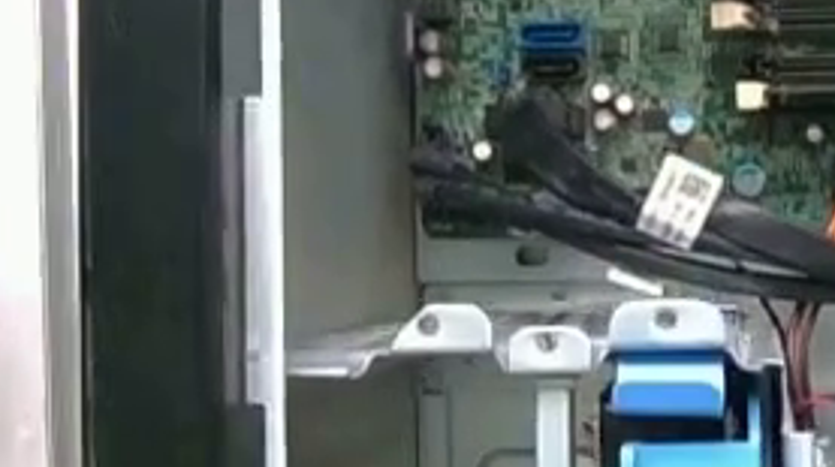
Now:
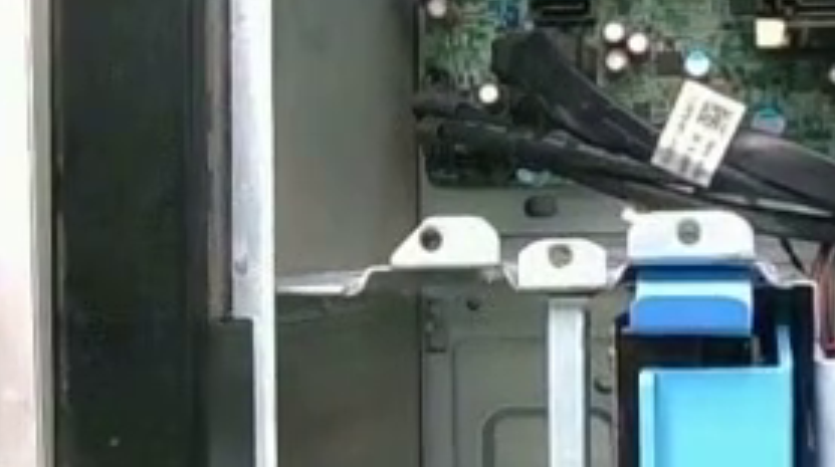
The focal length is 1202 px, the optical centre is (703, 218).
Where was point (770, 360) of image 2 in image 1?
[741, 434]
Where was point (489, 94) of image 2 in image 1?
[483, 152]
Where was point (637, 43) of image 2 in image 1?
[624, 103]
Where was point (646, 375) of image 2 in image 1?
[627, 450]
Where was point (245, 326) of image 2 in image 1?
[258, 411]
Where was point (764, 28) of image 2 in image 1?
[744, 91]
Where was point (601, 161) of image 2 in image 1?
[588, 225]
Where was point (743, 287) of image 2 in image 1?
[716, 370]
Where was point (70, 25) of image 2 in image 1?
[98, 136]
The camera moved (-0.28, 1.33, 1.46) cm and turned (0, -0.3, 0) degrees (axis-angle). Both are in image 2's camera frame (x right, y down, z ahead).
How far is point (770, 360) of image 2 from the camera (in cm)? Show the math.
Same point in image 1: (741, 434)
Lens distortion: small
Without the rotation = (741, 434) rotated by (0, 0.3, 0) degrees = (747, 434)
Parallax in y = 434 - 360 = 74 px
Pixels from centre = 434 - 218 = 216 px
Depth = (focal length · move down - pixels from centre · move ahead) / parallax = (1202 · 1.33 - 216 · 1.46) / 74 = (1598.66 - 315.36) / 74 = 1283.3 / 74 = 17.3 cm
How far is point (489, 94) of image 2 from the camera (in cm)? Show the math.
Same point in image 1: (483, 152)
Lens distortion: small
Without the rotation = (483, 152) rotated by (0, 0.3, 0) degrees = (489, 152)
Parallax in y = 152 - 94 = 58 px
Pixels from centre = 152 - 218 = -66 px
Depth = (focal length · move down - pixels from centre · move ahead) / parallax = (1202 · 1.33 - (-66) · 1.46) / 58 = (1598.66 - (-96.36)) / 58 = 1695.02 / 58 = 29.2 cm
